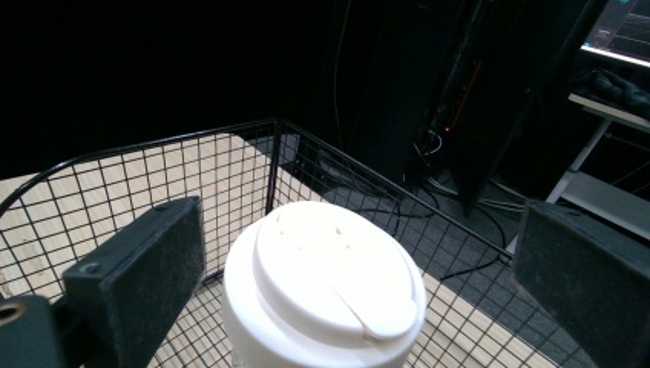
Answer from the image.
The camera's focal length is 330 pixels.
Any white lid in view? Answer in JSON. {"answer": true}
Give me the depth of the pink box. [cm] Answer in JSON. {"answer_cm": null}
